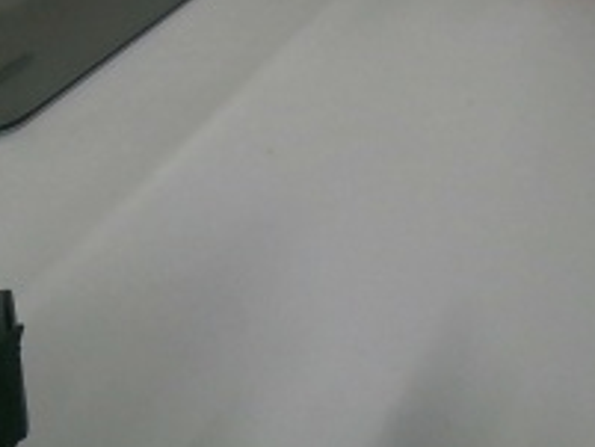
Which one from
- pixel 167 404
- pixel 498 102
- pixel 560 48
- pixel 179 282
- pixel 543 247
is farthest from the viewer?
pixel 560 48

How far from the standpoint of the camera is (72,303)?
0.154 m

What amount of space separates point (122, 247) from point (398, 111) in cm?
10.2

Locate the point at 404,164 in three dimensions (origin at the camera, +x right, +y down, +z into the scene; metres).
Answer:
(0.032, -0.018, 0.200)

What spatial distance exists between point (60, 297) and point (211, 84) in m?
0.089

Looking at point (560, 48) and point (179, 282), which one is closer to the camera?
point (179, 282)

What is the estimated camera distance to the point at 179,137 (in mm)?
194

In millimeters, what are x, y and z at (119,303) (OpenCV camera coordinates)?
(-44, 20, 156)

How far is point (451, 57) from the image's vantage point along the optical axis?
237mm

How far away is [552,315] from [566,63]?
11.5cm

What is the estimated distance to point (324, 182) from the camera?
0.191m

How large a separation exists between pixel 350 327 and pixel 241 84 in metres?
0.093

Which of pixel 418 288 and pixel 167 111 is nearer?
pixel 418 288

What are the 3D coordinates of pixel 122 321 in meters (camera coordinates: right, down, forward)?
(-0.042, 0.024, 0.153)

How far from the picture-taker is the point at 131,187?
179 mm

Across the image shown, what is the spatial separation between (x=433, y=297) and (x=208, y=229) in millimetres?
63

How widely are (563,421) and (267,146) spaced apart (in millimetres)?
111

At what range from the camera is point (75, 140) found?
0.614 ft

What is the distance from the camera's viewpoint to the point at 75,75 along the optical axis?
200 mm

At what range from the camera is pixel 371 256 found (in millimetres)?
176

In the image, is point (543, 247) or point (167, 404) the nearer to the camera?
point (167, 404)

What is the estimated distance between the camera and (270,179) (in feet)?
0.619

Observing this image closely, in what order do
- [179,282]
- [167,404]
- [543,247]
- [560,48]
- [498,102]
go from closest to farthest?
[167,404], [179,282], [543,247], [498,102], [560,48]
